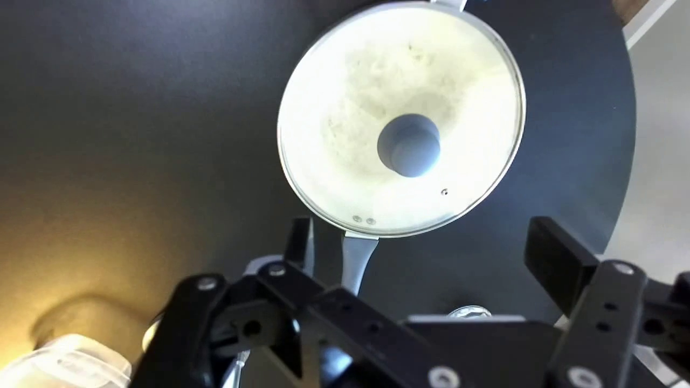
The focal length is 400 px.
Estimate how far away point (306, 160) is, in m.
0.446
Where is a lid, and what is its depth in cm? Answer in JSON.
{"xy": [345, 108], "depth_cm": 48.1}
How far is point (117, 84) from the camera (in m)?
0.444
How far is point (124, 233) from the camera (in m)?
0.540
